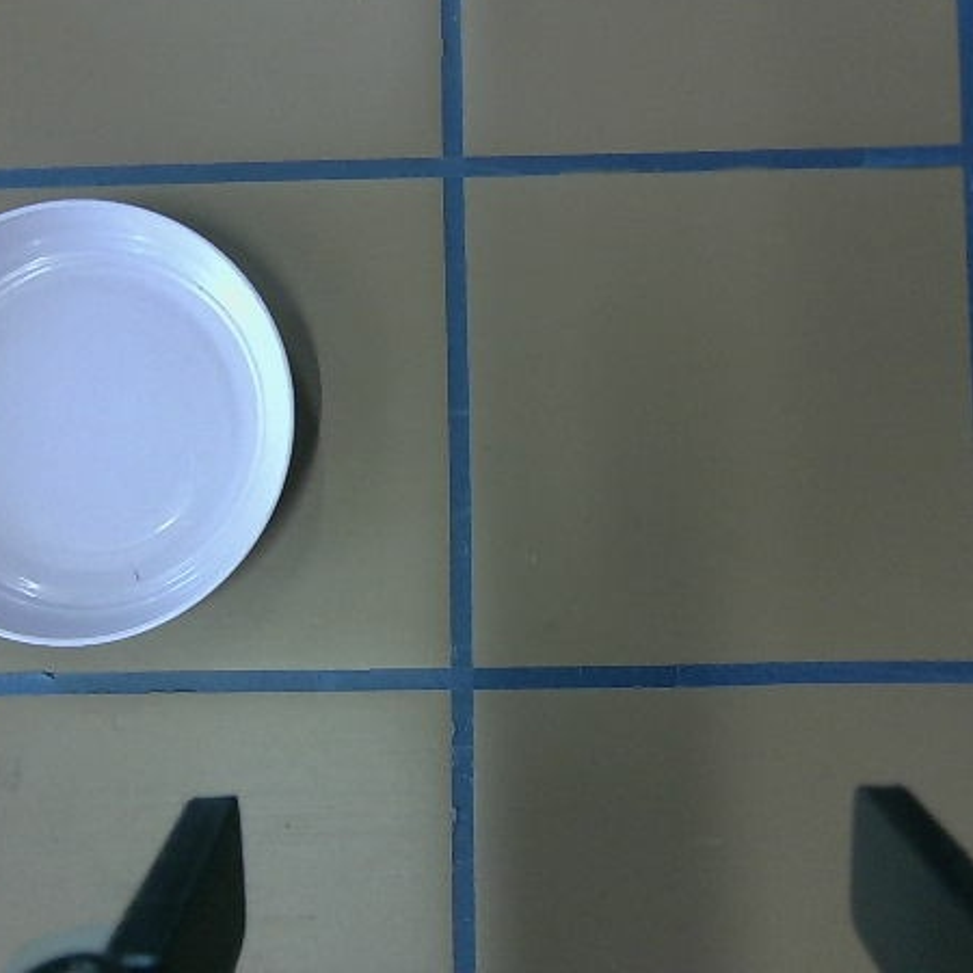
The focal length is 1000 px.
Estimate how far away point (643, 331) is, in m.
0.461
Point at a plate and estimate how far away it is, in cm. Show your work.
Pixel: (74, 409)
Opposite edges: (72, 202), (72, 645)
Size in the image = 645 - 202 = 443 px
Actual size ≈ 19.8 cm
Depth = focal length × actual size / size in the image = 1000 × 19.8 / 443 = 44.7 cm
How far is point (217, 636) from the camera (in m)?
0.456
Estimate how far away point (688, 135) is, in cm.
46.8
